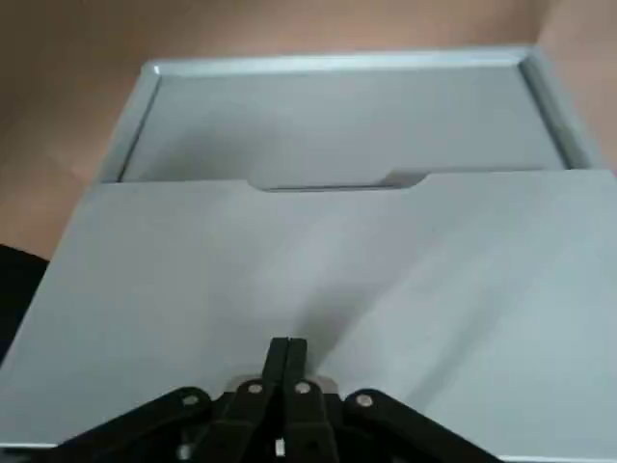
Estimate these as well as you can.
the spot at (108, 244) camera range	0.207 m
line length the spot at (495, 407) to the spot at (405, 322)	0.048 m
the spot at (513, 440) camera depth	0.143 m
true distance the spot at (5, 168) to the spot at (262, 177)	0.405 m
estimated depth of the spot at (405, 322)	0.173 m
